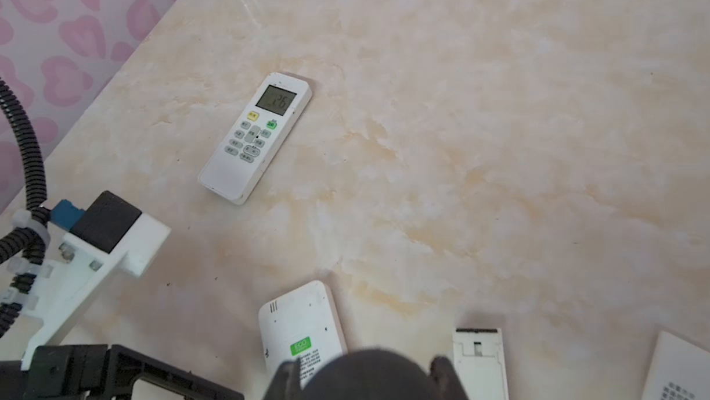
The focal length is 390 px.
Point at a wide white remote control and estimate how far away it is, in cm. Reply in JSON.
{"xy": [240, 159], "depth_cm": 36.6}
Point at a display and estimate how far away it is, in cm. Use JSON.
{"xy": [275, 100], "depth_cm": 39.0}
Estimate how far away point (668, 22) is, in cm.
33.0
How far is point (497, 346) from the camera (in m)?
0.234
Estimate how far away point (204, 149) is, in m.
0.408
